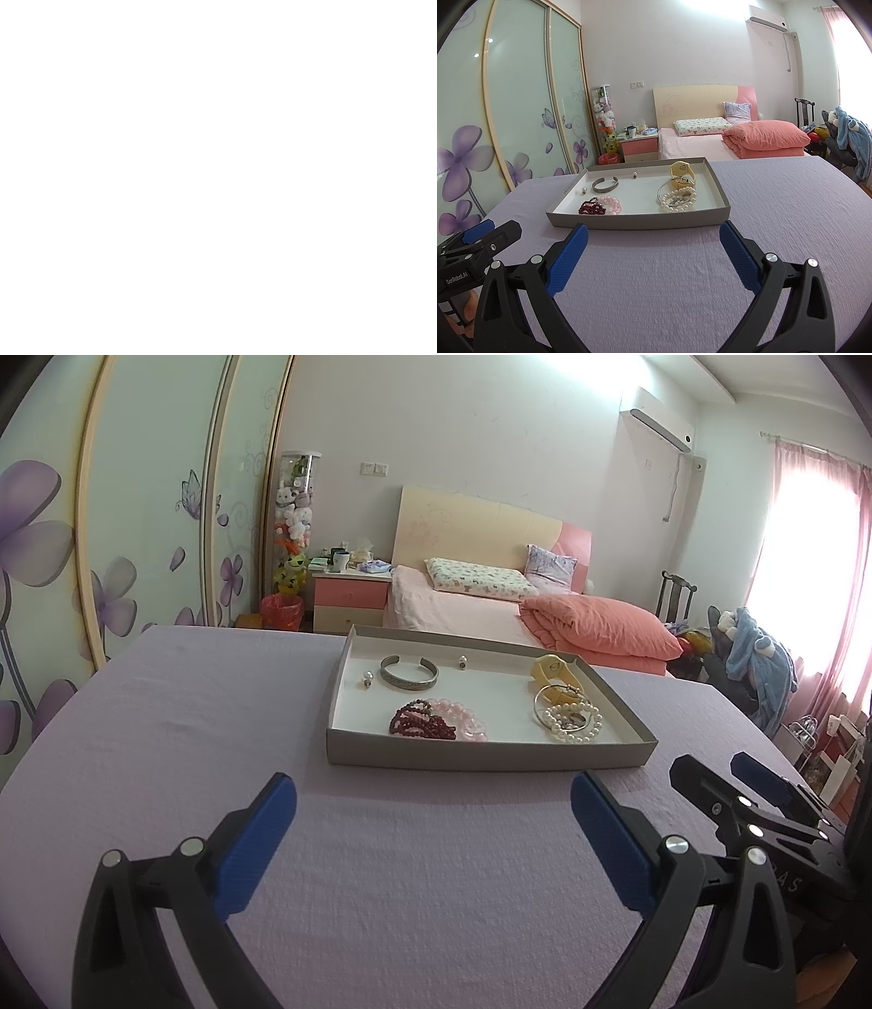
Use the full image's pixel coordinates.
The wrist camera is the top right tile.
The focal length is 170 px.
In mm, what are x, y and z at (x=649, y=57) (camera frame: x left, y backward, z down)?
(65, -1808, -1571)

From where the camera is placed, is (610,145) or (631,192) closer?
(631,192)

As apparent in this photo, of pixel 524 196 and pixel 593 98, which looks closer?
pixel 524 196

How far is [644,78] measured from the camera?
1.945 meters

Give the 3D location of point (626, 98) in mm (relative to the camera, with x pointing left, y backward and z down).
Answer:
(377, -2067, -1042)

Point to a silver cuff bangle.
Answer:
(606, 185)

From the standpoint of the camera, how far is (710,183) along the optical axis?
346 millimetres

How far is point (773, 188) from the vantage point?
0.302m

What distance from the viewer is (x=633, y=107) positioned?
2.122 meters

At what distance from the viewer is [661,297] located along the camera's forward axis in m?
0.155

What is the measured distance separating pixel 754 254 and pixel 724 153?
1336 millimetres

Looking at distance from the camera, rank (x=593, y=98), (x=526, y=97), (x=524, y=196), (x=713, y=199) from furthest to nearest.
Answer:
1. (x=593, y=98)
2. (x=526, y=97)
3. (x=524, y=196)
4. (x=713, y=199)

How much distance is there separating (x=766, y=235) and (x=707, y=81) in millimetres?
2287

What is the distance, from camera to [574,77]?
160.5cm

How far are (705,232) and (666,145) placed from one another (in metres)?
1.433

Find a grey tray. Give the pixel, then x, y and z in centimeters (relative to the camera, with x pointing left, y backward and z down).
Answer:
(638, 223), at (2.4, -25.1, 7.4)

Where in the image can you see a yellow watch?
(681, 173)

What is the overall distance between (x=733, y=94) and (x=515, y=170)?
254.4 centimetres

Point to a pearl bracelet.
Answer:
[678, 200]

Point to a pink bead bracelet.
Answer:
(612, 203)

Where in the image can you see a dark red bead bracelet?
[592,209]

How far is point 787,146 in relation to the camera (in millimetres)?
984

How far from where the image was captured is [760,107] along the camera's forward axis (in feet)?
6.688
